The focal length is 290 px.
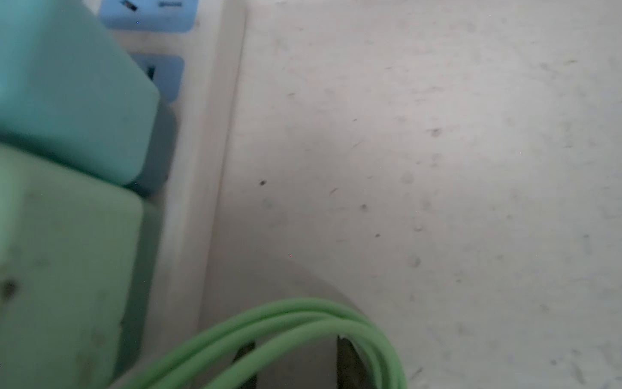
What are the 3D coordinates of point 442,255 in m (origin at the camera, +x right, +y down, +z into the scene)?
(0.046, 0.020, 0.106)

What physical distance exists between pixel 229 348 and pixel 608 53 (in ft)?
0.57

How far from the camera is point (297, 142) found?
0.11 m

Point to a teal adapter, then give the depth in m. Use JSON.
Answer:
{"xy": [16, 69], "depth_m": 0.040}

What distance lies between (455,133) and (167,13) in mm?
112

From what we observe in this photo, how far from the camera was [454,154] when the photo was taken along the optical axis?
113mm

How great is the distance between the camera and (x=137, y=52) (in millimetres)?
88

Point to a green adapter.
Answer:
[16,270]

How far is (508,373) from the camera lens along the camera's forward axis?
0.10m

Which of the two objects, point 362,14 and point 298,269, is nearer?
point 298,269

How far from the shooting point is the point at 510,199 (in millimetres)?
111

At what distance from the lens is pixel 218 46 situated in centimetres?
9.5

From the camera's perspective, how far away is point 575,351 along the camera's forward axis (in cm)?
10.2

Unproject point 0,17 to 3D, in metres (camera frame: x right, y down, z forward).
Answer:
(-0.048, -0.025, 0.041)

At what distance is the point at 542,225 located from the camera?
0.11 metres

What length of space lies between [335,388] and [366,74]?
10.8cm

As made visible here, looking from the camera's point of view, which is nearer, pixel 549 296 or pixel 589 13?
pixel 549 296

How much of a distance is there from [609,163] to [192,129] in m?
0.15

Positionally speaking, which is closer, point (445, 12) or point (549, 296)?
point (549, 296)
